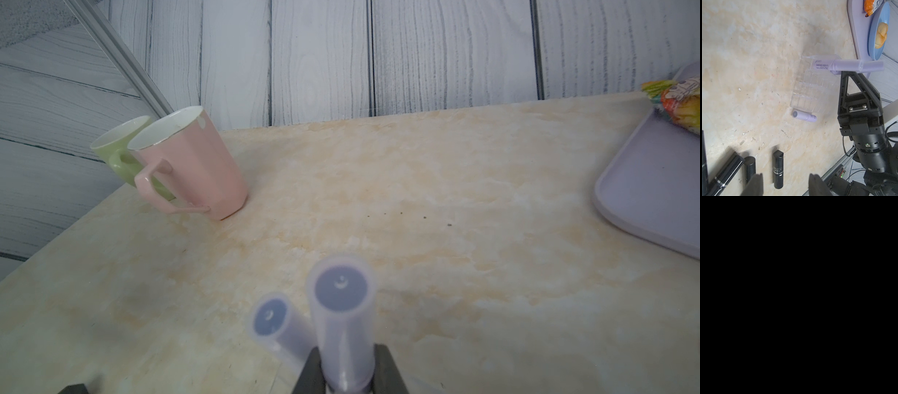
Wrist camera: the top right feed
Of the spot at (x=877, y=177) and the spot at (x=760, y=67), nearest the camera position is the spot at (x=760, y=67).
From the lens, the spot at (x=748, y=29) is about 16 centimeters away.
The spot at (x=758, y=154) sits 22 centimeters from the camera.
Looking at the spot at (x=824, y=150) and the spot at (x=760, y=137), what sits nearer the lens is the spot at (x=760, y=137).
